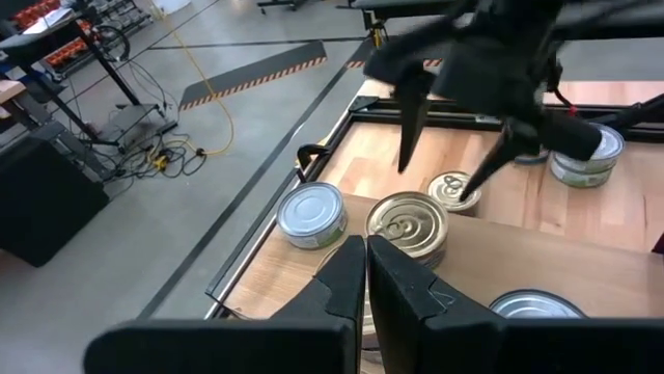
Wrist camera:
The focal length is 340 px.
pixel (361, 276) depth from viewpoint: 8 centimetres
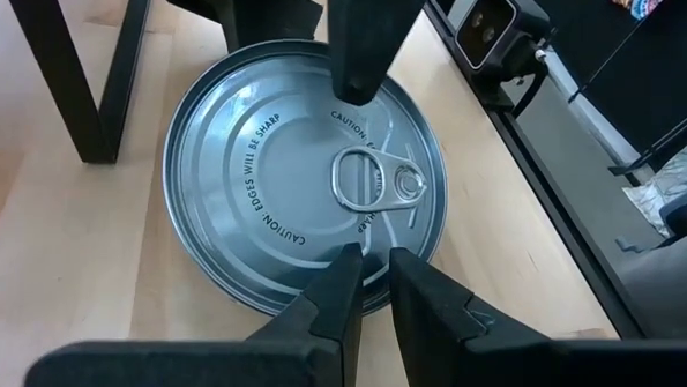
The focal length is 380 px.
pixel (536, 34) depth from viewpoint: 23 centimetres
